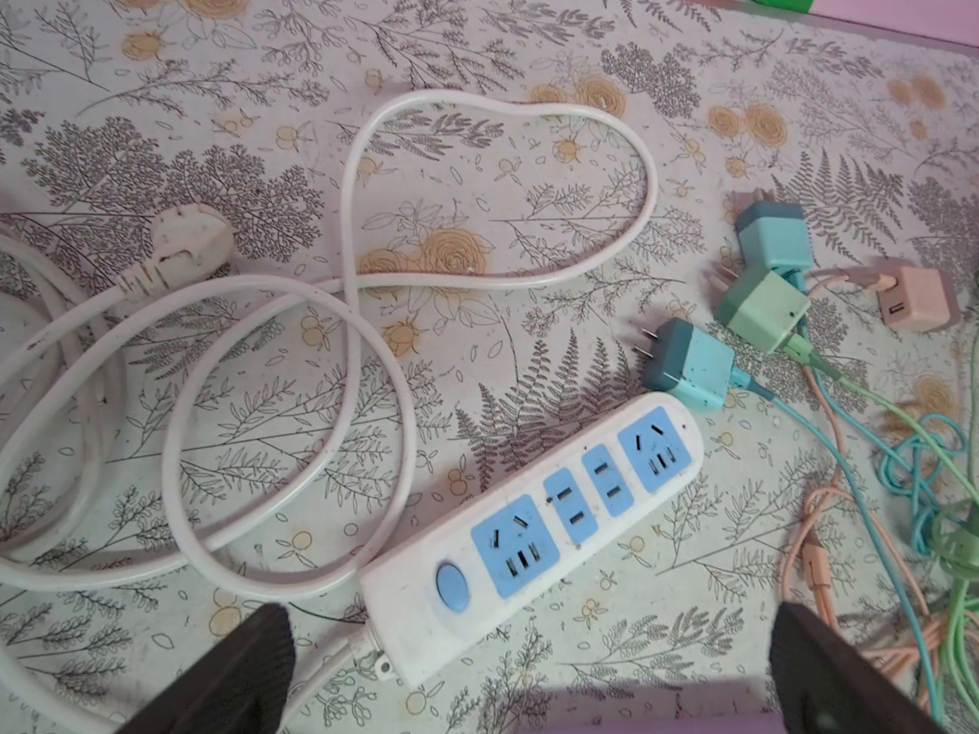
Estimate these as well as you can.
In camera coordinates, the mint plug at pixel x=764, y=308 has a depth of 31.3 cm.
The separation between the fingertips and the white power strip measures 15.0 cm.
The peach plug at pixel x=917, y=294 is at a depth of 35.6 cm.
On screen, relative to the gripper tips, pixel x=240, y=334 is higher.
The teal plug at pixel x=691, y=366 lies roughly 21.9 cm from the fingertips.
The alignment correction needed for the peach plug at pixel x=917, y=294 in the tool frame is 26.8 cm right and 4.7 cm down.
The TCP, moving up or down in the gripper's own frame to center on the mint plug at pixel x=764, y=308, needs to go 3.9 cm down.
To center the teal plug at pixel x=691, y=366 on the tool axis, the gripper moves 8.9 cm right and 5.9 cm down.
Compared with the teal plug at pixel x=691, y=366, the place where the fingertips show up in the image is lower.
